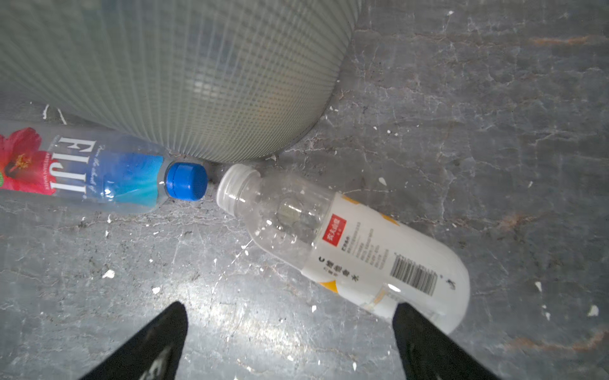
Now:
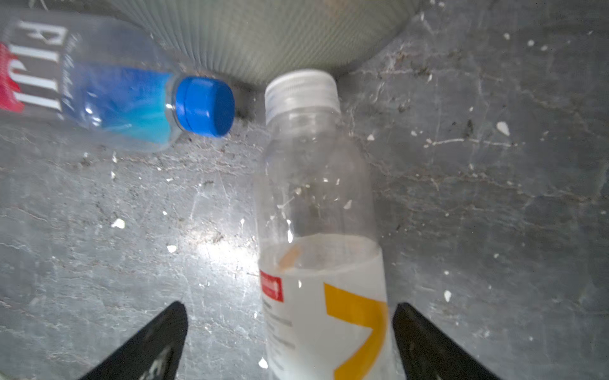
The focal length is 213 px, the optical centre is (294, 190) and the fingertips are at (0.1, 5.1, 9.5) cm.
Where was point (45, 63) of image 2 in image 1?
[78, 163]
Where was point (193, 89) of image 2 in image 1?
[179, 172]
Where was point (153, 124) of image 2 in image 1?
[148, 195]
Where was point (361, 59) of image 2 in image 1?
[292, 143]
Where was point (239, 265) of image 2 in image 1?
[213, 297]
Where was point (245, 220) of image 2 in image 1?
[217, 259]
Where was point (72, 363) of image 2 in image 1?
out of view
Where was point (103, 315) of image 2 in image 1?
[88, 363]
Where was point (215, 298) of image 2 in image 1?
[193, 329]
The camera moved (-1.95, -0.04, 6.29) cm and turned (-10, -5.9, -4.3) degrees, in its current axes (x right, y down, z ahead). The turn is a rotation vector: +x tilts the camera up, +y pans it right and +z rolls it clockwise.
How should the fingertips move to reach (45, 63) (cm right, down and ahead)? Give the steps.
Match in image 1: (78, 163)
Lens distortion: small
With the camera's turn undone = (78, 163) rotated by (10, 5.9, 4.3) degrees = (114, 114)
Parallax in x = 114 - 45 = 69 px
Pixels from centre = 114 - 294 = -180 px
Depth = (focal length × move right - pixels from centre × move ahead) / parallax = (213 × (-1.95) - (-180) × 6.29) / 69 = (-415.35 - (-1132.2)) / 69 = 716.85 / 69 = 10.4 cm
Right of the camera ≈ -12.1 cm
Down from the camera ≈ -5.8 cm
From the fingertips = (right, down, depth) - fingertips = (-12.1, -5.8, 10.4) - (0.1, 5.1, 9.5) = (-12.2, -10.9, 0.9) cm
Between the fingers? no
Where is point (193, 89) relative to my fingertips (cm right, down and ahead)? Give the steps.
Match in image 1: (179, 172)
Lens distortion: small, but non-square pixels can throw off triangulation
Estimated depth ≈ 11.3 cm
Right of the camera ≈ -5.3 cm
Down from the camera ≈ -5.0 cm
From the fingertips = (right, down, depth) - fingertips = (-5.3, -5.0, 11.3) - (0.1, 5.1, 9.5) = (-5.4, -10.1, 1.8) cm
Between the fingers? no
